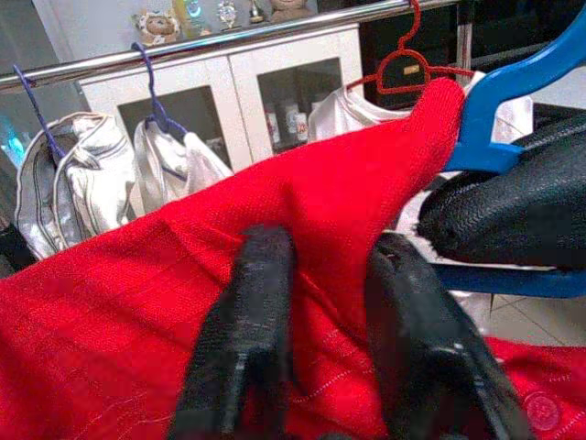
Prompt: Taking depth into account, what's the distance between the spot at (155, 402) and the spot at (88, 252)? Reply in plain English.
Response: The distance of the spot at (155, 402) from the spot at (88, 252) is about 5.5 cm.

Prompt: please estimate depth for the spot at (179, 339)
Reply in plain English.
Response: The range from the camera to the spot at (179, 339) is 11.0 cm.

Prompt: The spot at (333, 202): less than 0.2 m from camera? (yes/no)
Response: yes

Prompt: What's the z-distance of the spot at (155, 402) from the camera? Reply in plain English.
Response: The estimated depth of the spot at (155, 402) from the camera is 12.2 cm.

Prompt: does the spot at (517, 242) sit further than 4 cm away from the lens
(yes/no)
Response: yes

